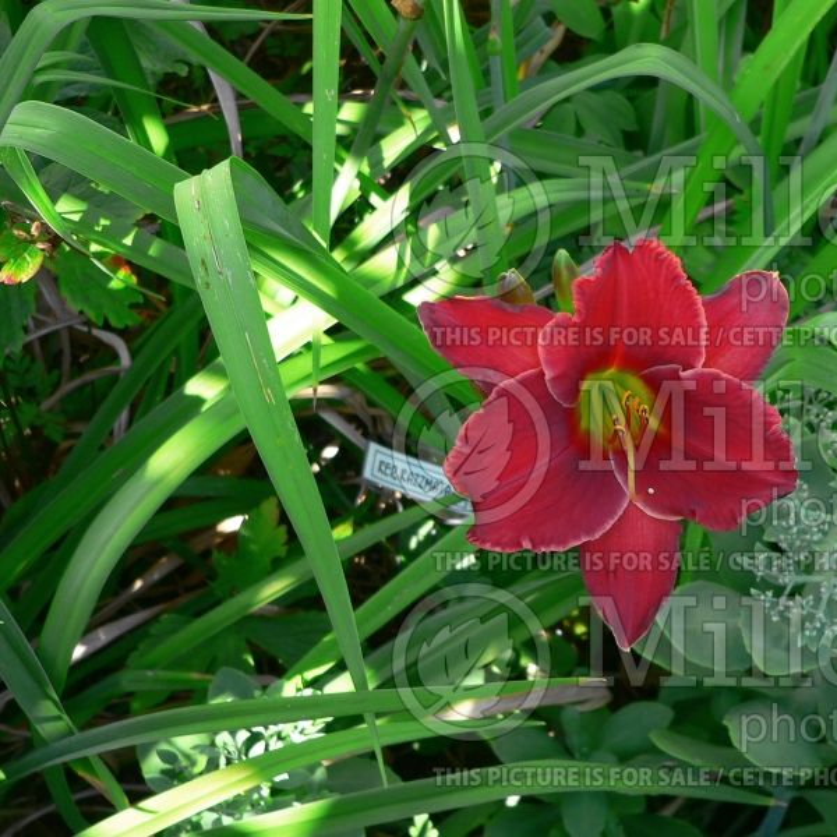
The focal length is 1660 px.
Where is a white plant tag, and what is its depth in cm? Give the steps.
Location: (409, 476)
Edge pixels: (364, 455), (472, 508)
Apparent size = sqrt((472 - 364)^2 + (508 - 455)^2) = 120 px
Real size: about 5.1 cm
Distance from the camera = focal length * real size / apparent size = 1660 * 5.1 / 120 = 70.5 cm
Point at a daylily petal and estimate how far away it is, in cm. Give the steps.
Location: (530, 473)
Edge pixels: (484, 402), (576, 543)
Apparent size = sqrt((576 - 484)^2 + (543 - 402)^2) = 168 px
Real size: about 5.8 cm
Distance from the camera = focal length * real size / apparent size = 1660 * 5.8 / 168 = 57.3 cm
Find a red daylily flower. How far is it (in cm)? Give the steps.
Location: (617, 421)
Edge pixels: (477, 544), (776, 276)
Apparent size = sqrt((776 - 477)^2 + (544 - 276)^2) = 402 px
Real size: about 14.0 cm
Distance from the camera = focal length * real size / apparent size = 1660 * 14.0 / 402 = 57.8 cm
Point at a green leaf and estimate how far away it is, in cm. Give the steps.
Location: (262, 389)
Edge pixels: (191, 180), (384, 770)
Apparent size = sqrt((384 - 191)^2 + (770 - 180)^2) = 621 px
Real size: about 20.1 cm
Distance from the camera = focal length * real size / apparent size = 1660 * 20.1 / 621 = 53.7 cm
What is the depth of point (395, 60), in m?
0.69
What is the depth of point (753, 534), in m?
0.73
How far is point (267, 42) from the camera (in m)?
0.90
